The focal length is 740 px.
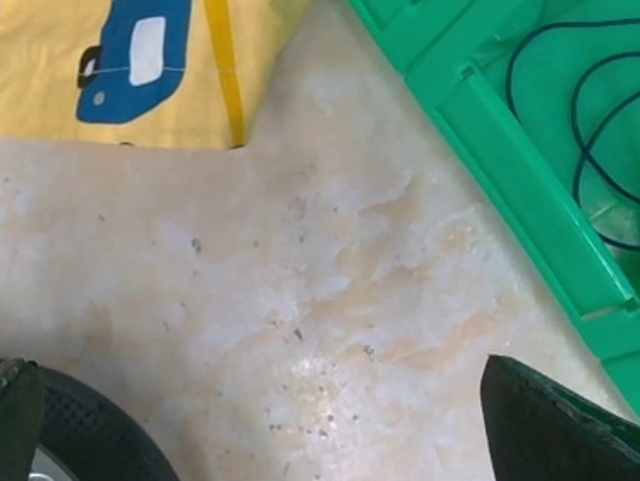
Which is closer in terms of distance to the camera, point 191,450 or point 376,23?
point 376,23

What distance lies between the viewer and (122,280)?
0.317 meters

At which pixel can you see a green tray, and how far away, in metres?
(513, 179), 0.255 metres

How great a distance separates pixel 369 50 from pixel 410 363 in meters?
0.126

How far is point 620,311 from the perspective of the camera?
24.4cm

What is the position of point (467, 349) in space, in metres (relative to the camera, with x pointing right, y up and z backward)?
(0.058, -0.043, -0.296)

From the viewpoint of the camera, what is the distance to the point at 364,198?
0.301 metres

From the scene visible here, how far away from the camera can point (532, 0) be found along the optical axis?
0.225 m

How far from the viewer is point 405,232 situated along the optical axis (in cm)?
29.9

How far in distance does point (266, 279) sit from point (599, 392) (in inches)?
5.44

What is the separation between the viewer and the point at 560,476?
0.365ft

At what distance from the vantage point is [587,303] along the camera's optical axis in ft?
0.833

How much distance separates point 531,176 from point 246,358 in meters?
0.137

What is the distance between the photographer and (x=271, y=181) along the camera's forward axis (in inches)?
12.07

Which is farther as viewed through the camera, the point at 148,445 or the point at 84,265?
the point at 84,265

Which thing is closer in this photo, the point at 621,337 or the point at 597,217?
the point at 621,337

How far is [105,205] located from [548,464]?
244 millimetres

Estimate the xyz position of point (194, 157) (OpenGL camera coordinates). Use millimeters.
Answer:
(-53, 35, -311)
